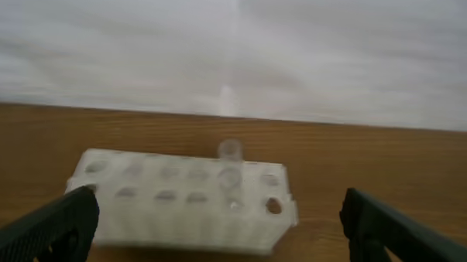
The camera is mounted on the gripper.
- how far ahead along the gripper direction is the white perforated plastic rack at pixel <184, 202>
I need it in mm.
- 78mm
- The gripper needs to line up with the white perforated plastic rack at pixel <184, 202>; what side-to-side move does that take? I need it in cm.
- 3.0cm to the left
